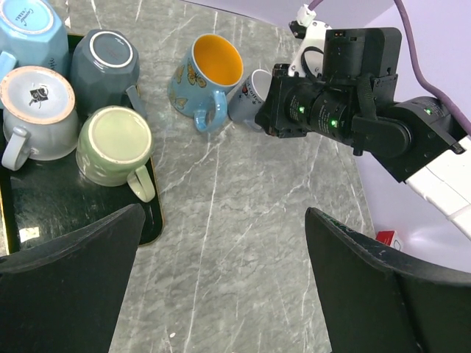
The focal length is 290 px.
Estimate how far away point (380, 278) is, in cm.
7.2
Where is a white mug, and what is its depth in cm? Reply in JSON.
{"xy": [247, 95], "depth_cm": 47.2}
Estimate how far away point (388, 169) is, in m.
0.28
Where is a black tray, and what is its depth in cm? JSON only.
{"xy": [29, 213], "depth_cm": 35.0}
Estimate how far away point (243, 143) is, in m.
0.55
